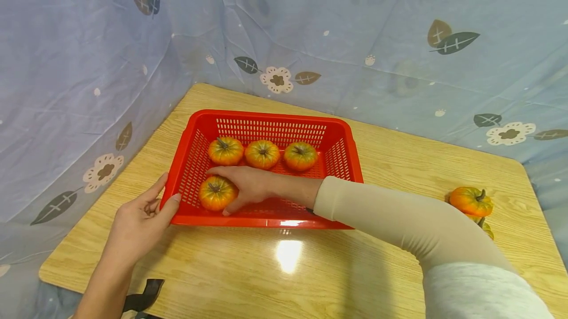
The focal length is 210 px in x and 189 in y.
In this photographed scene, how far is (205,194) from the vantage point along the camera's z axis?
39.8 centimetres

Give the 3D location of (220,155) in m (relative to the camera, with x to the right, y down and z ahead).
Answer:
(-0.137, -0.010, 0.449)

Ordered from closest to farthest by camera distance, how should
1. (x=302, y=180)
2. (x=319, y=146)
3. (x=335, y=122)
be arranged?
(x=302, y=180), (x=335, y=122), (x=319, y=146)

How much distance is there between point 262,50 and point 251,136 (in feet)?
0.767

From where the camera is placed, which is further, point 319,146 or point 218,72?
point 218,72

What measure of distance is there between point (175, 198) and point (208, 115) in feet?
0.687

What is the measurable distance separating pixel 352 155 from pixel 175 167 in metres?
0.337

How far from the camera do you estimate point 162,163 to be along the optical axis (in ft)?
1.602

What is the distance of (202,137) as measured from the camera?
0.452m

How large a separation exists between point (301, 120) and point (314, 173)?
0.473 feet

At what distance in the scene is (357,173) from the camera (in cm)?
40.0

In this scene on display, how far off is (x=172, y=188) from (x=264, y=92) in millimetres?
404

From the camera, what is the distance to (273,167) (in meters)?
0.496

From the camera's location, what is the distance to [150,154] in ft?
1.625

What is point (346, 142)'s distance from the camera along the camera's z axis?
43.7 cm

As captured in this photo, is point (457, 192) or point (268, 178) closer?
point (268, 178)

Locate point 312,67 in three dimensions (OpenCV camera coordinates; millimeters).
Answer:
(73, -251, 509)

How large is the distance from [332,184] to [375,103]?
0.372m

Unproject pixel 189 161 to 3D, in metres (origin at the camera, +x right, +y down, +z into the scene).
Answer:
(-0.181, 0.003, 0.401)

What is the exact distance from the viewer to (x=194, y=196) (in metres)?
0.406

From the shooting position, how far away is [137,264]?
37.3cm

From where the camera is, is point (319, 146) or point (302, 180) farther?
point (319, 146)

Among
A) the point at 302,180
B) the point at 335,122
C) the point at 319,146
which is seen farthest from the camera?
the point at 319,146
